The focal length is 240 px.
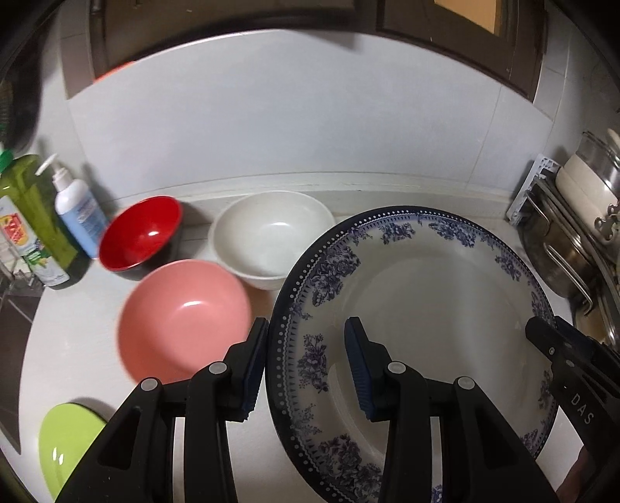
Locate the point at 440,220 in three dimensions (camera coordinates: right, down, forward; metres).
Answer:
(0.106, -0.033, 0.166)

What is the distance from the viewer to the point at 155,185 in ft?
0.871

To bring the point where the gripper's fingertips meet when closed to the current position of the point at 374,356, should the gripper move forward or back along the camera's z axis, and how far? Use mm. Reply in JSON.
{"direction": "back", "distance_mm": 49}

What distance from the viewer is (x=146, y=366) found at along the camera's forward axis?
158 mm

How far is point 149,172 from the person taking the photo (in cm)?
24.8

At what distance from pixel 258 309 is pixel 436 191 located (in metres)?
0.298

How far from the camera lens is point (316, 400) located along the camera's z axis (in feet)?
0.329

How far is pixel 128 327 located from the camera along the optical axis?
0.165 meters

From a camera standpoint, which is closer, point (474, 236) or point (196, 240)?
point (474, 236)

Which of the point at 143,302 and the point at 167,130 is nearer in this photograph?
the point at 143,302

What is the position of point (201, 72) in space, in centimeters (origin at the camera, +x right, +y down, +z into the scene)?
(-10.9, -19.6, 16.9)

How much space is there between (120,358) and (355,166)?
0.330 m

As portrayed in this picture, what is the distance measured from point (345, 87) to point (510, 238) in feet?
1.261

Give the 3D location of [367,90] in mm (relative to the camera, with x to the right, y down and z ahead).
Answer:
(66, -189, 206)

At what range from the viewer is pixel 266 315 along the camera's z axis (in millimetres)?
230

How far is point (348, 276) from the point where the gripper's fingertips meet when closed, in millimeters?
39

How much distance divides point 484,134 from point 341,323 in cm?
34.4

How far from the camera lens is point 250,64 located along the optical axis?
17.2 cm

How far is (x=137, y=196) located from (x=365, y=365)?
0.356 m

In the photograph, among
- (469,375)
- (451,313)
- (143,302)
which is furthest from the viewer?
(143,302)

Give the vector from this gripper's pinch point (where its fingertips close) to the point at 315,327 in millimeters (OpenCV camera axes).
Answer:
(4, -1, -9)

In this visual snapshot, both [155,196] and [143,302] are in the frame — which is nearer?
[143,302]

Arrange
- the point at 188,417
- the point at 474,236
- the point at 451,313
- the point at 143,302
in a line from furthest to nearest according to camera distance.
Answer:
the point at 143,302 → the point at 474,236 → the point at 451,313 → the point at 188,417

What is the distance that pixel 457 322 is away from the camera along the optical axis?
0.136 metres

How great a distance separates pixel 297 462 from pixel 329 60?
0.305 meters

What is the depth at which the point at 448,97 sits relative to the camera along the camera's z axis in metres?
0.203

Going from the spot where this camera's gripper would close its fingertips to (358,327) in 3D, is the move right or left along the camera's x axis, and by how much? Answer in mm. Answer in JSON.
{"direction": "right", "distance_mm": 23}
